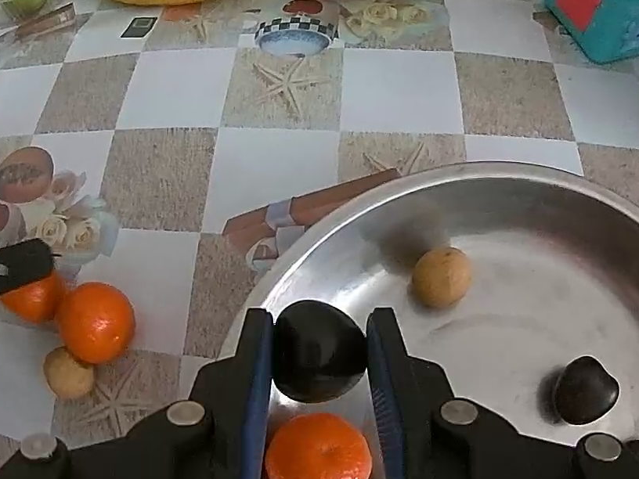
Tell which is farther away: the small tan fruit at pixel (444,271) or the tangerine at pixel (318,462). the small tan fruit
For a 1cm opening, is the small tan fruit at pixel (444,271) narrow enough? no
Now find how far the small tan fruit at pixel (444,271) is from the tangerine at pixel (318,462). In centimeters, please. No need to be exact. 9cm
